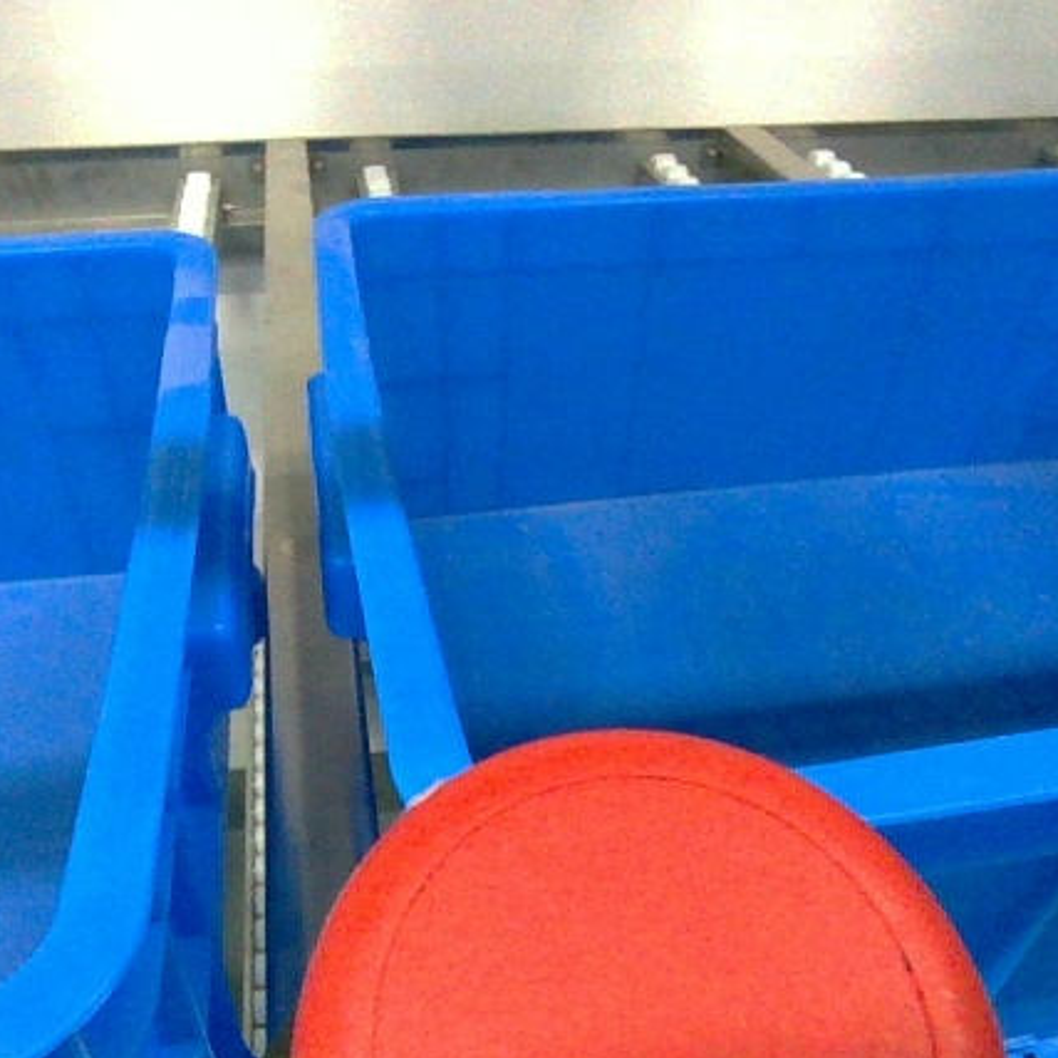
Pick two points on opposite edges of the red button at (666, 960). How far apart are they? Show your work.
Actual span ≈ 4.6 cm
Edge pixels: (310, 960), (970, 960)
Span in the image = 970 - 310 = 660 px
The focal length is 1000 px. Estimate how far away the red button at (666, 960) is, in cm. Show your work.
Depth = focal length · actual span / span in the image = 1000 · 4.6 / 660 = 7.0 cm
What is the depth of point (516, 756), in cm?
7.5
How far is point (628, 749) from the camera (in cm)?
7.4
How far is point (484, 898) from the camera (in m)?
0.070
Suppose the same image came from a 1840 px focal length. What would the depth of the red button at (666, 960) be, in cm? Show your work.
Depth = focal length · actual span / span in the image = 1840 · 4.6 / 660 = 12.8 cm
